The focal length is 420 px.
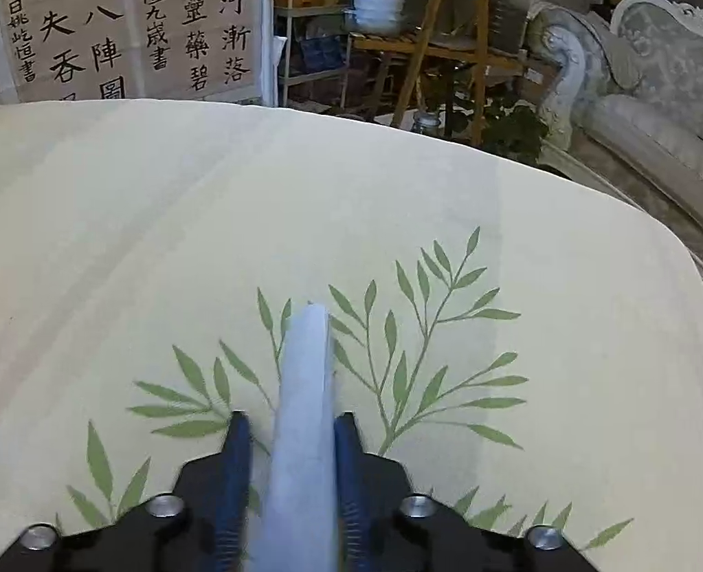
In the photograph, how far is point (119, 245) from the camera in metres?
0.171

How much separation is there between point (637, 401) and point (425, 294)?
0.105m

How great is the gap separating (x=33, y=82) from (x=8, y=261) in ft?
2.592

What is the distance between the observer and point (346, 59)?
137.0cm

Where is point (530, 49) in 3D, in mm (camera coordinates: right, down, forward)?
(717, -917, 1351)

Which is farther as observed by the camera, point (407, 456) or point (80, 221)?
point (80, 221)

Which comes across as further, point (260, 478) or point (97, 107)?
point (97, 107)

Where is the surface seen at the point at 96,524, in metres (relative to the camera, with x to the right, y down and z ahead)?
(-0.071, 0.068, 0.091)

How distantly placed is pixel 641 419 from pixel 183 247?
0.209 metres

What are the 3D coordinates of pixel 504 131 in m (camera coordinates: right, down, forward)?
(0.530, -0.528, 1.319)

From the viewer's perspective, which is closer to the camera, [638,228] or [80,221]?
[80,221]

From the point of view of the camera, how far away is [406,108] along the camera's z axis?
47.50 inches

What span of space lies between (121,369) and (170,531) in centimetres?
8.1

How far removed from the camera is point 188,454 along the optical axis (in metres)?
0.112

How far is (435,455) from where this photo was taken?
12.4cm

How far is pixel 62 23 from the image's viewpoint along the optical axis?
0.588 m

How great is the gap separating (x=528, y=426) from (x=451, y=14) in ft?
4.199

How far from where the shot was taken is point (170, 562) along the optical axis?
59 millimetres

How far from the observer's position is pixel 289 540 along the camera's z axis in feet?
0.301

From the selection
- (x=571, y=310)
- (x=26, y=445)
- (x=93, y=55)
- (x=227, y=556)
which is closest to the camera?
(x=227, y=556)

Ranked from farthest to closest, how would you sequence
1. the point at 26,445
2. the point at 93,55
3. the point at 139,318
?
the point at 93,55 > the point at 139,318 > the point at 26,445

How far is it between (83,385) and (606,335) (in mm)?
215

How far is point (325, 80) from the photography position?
138.9 cm
